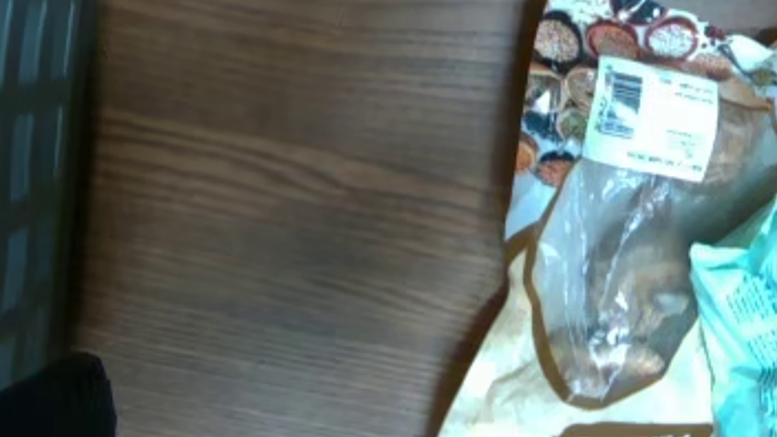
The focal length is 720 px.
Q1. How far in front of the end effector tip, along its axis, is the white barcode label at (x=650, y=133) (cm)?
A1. 17.8

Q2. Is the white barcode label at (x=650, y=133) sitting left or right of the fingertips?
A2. right

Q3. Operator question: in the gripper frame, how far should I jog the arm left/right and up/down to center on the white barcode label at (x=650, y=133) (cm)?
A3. right 6.5 / down 4.5

